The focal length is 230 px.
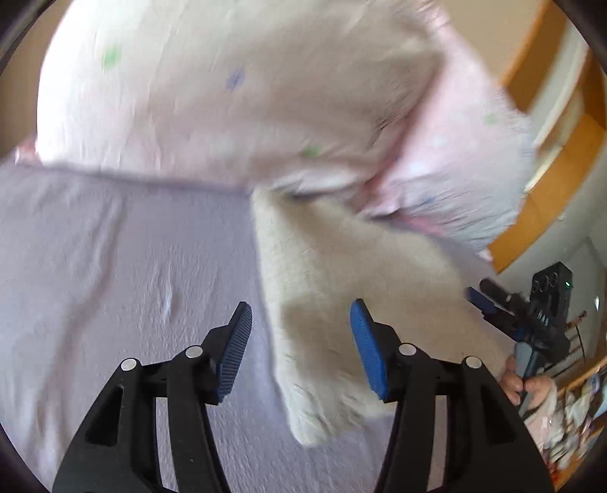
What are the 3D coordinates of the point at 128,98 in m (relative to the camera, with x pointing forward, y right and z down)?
(0.134, -0.159, -0.138)

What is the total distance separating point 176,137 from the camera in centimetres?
18.1

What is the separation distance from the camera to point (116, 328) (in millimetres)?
121

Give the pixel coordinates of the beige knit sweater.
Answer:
(342, 303)

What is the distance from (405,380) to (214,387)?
0.207 ft

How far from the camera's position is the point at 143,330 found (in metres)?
0.132

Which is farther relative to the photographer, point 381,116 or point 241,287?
point 381,116

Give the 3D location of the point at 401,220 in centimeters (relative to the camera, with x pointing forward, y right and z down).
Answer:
(39.0, 17.6, -5.1)

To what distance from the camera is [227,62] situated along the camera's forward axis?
0.481 feet

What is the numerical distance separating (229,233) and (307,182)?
0.391 ft

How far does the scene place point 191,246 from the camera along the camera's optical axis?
0.599 ft

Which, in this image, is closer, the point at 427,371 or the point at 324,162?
the point at 427,371

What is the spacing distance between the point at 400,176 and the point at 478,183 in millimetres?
160

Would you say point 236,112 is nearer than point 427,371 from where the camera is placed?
No

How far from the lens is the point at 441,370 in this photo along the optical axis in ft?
0.216

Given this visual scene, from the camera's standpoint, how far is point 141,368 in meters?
0.061

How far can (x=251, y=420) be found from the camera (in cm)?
11.9

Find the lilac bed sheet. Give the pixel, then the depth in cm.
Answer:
(114, 273), 13.8 cm

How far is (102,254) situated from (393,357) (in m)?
0.209
